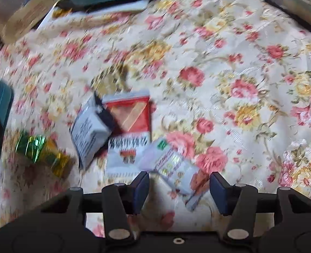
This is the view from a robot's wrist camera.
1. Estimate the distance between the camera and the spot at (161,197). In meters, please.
0.168 m
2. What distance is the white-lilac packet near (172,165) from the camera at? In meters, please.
0.169 m
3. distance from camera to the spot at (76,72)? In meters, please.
0.253 m
